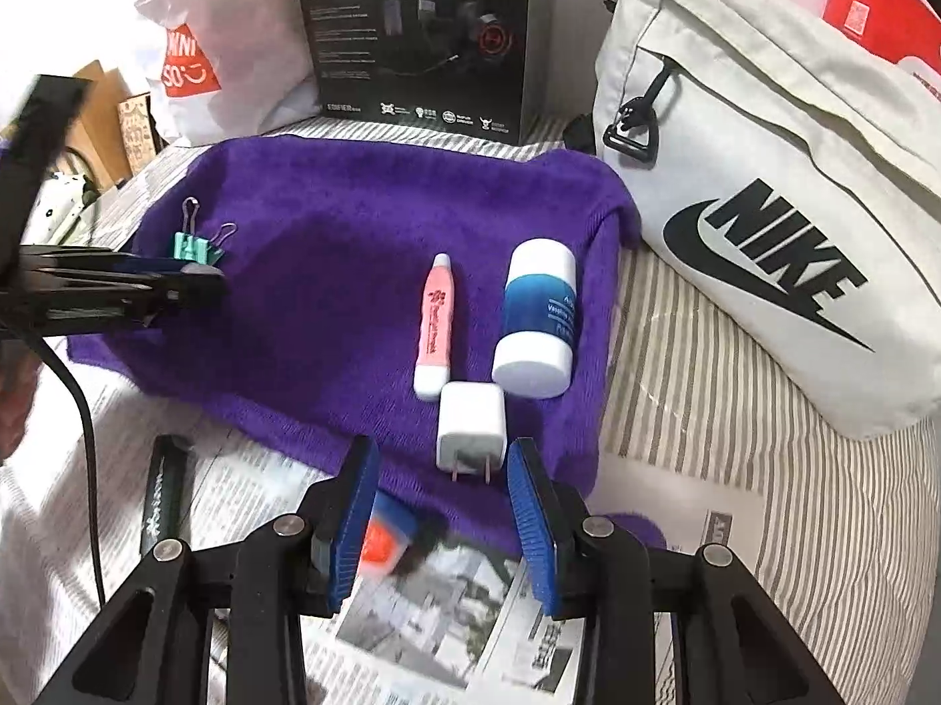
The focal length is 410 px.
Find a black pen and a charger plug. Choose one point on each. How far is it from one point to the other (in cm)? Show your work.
Black pen: pixel (165, 497), depth ≈ 16.4 cm
Charger plug: pixel (472, 419), depth ≈ 15.7 cm
Offset in the image plane ≈ 16.0 cm
Depth offset = 16.4 - 15.7 = 0.7 cm
Total distance = √(offset in the image plane² + depth offset²) = √(16.0² + 0.7²) = 16.0 cm
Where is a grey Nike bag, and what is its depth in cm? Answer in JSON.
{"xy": [769, 223], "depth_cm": 15.6}
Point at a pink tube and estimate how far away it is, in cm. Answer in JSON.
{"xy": [435, 324], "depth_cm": 20.6}
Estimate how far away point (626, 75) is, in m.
0.190
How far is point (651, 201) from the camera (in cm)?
21.4
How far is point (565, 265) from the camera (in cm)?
19.6
